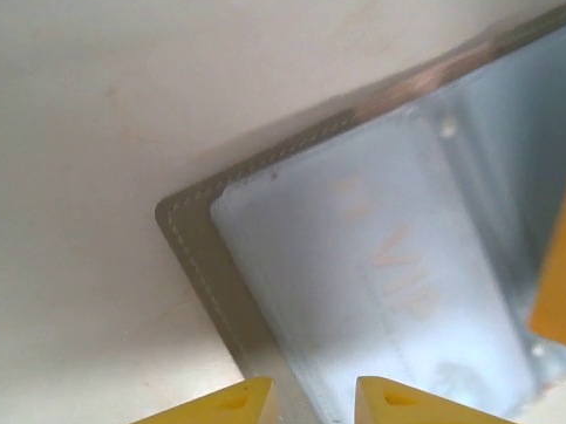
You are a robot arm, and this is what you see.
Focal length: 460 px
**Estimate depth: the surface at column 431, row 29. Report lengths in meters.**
Its depth is about 0.127m.

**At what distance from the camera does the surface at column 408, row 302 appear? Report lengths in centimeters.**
Around 12.2cm.

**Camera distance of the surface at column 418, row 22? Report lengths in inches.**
I'd say 5.0in.

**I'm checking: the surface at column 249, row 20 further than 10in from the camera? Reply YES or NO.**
NO

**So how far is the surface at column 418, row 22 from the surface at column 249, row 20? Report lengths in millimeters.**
~47mm

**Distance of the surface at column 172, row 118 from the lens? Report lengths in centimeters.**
I'd say 12.4cm.

